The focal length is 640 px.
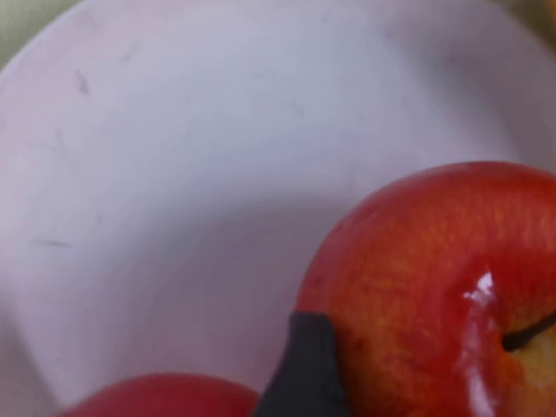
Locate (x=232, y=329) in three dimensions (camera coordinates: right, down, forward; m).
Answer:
(-0.013, 0.035, 0.184)

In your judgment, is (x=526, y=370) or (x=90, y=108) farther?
(x=90, y=108)

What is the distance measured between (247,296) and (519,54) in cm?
9.5

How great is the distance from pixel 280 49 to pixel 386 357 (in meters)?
0.106

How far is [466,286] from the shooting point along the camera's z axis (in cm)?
9.6

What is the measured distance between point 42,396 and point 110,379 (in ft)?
0.062

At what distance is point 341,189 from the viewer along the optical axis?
179mm

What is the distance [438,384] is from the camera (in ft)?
0.290

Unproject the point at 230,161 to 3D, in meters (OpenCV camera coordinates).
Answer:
(-0.013, -0.013, 0.178)

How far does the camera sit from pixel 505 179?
0.347ft

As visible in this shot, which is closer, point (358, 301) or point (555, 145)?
point (358, 301)

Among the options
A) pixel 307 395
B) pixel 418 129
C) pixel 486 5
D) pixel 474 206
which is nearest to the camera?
pixel 307 395

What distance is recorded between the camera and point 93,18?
16.9 cm

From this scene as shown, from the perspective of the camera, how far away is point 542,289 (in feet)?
0.315

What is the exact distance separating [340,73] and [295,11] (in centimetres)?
2.0

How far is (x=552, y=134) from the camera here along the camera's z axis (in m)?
0.169

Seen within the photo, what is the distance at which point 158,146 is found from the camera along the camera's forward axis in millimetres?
177

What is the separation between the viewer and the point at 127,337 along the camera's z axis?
183mm

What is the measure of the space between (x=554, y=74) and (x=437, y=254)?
86mm

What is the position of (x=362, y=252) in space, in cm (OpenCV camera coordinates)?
(1.4, 0.7, 10.4)

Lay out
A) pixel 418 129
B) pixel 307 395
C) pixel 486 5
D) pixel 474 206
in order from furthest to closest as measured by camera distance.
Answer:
pixel 418 129
pixel 486 5
pixel 474 206
pixel 307 395

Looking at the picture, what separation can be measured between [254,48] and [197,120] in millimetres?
25

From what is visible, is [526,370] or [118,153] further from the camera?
[118,153]
